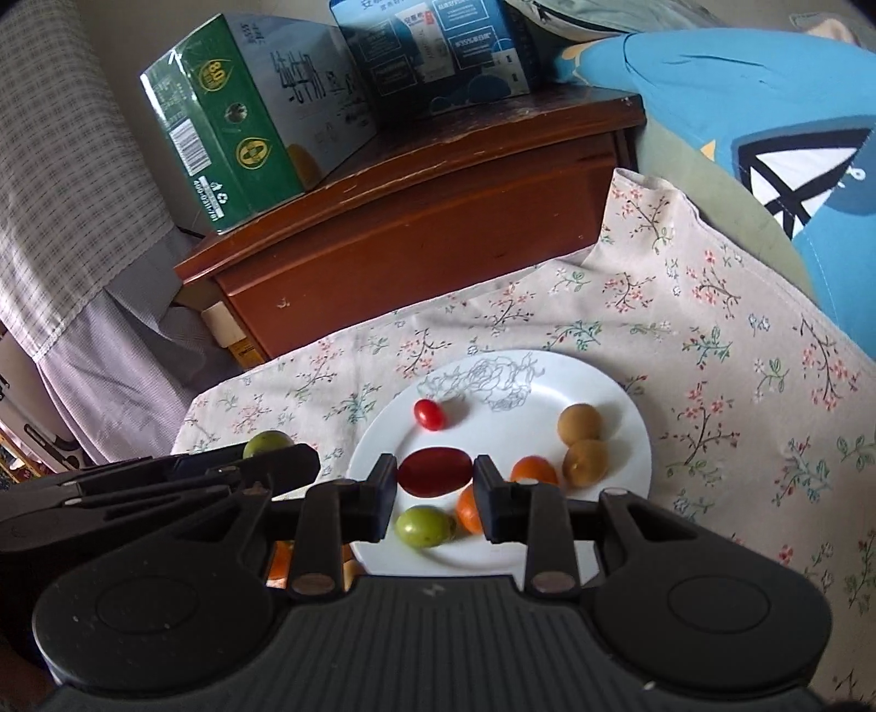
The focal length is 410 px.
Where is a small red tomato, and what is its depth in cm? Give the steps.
Location: (430, 414)
Edges: (421, 399), (437, 430)
Size in the image = sqrt((437 - 421)**2 + (430 - 399)**2) = 35 px
Real size ~ 2.6 cm
Distance = focal length * real size / size in the image = 410 * 2.6 / 35 = 30.5 cm
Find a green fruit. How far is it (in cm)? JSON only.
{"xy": [423, 526], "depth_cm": 22.2}
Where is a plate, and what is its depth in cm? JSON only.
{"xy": [548, 378], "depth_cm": 29.6}
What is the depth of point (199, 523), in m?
0.069
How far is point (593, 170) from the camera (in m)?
0.332
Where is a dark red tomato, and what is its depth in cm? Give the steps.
Location: (434, 471)
Edges: (433, 447), (436, 496)
Size in the image = sqrt((436 - 433)**2 + (496 - 447)**2) = 49 px
Real size ~ 1.8 cm
Distance = focal length * real size / size in the image = 410 * 1.8 / 49 = 15.1 cm
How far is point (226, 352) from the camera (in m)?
0.632
